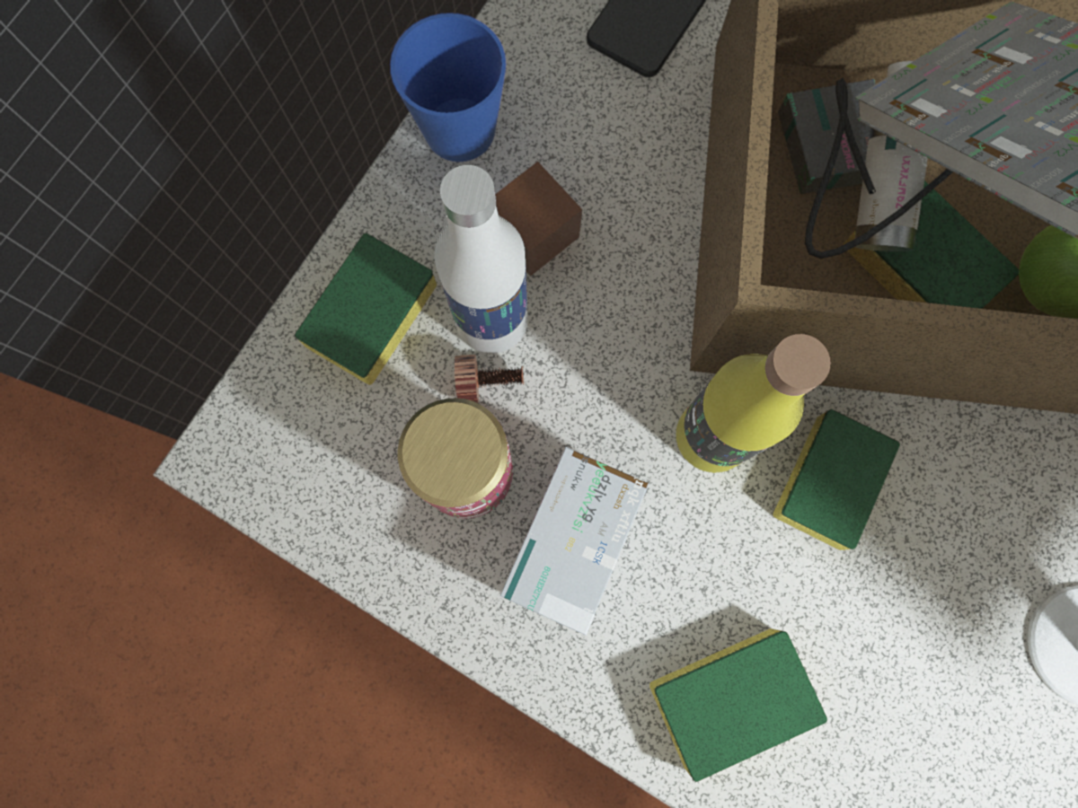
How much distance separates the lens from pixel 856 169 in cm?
67.6

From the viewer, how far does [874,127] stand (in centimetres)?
59.1

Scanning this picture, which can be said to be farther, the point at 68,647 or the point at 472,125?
the point at 68,647

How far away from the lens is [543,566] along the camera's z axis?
57.1 cm

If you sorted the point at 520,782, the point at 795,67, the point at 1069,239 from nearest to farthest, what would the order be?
the point at 1069,239, the point at 795,67, the point at 520,782

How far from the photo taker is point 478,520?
650 mm

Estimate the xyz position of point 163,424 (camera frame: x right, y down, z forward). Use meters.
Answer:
(-0.498, 0.027, 1.096)

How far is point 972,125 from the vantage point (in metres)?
0.533

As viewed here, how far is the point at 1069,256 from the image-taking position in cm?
59.9

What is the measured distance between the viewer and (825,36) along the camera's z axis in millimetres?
688

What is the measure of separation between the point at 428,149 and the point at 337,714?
1.148 metres

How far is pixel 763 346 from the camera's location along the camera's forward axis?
58.7 cm

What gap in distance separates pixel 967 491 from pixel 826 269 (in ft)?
0.686

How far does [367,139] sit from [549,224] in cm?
64.7

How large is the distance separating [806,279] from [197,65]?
0.603 metres

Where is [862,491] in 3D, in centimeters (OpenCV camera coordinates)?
(24.4, 6.6, 62.4)

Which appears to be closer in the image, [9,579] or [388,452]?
[388,452]
